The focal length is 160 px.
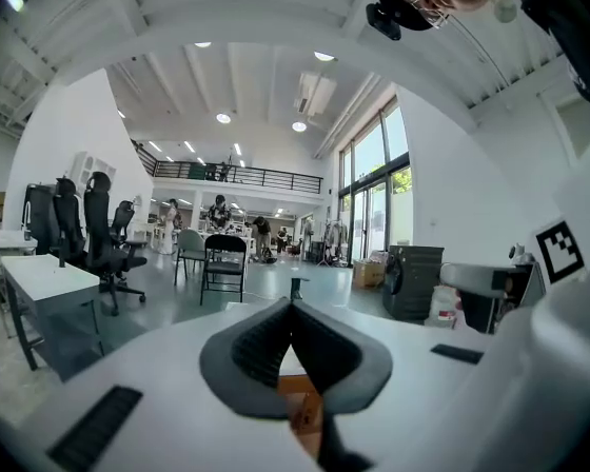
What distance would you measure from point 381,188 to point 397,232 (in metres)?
1.207

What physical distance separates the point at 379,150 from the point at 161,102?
312.20 inches

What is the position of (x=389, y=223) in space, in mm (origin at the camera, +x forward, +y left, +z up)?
(3270, -2108, 248)

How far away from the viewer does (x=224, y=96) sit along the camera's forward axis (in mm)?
4240

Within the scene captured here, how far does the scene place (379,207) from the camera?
363.4 cm

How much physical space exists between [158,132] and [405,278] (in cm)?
886.8

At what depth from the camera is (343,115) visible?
156.99 inches

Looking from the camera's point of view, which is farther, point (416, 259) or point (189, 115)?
point (189, 115)

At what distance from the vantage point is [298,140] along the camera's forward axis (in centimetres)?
608.8

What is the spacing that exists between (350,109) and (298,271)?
4.787 meters

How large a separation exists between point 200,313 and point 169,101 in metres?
7.453

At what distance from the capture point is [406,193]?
9.455ft

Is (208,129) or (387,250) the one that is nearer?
(387,250)

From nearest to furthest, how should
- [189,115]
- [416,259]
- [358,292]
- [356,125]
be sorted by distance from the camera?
1. [416,259]
2. [358,292]
3. [356,125]
4. [189,115]

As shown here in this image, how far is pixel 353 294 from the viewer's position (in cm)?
234.2

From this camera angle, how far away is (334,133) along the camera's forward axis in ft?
16.064

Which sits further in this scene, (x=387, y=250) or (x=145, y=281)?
(x=387, y=250)

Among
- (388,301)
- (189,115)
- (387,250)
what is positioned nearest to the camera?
(388,301)

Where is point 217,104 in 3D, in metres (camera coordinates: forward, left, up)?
(4.614, 2.988, 5.059)

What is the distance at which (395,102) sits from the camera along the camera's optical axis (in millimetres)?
2781

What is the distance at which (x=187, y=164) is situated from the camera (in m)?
5.051

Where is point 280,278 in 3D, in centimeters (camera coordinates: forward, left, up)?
(296.7, 26.6, -81.2)

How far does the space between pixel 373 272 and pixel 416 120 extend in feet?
9.420
